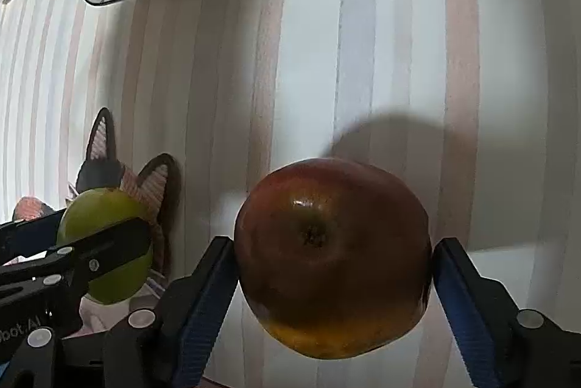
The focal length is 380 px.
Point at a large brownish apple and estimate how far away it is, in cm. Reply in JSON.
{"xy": [332, 237], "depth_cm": 9.3}
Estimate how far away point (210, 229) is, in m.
0.174
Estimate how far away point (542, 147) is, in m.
0.125
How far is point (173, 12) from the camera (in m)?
0.187
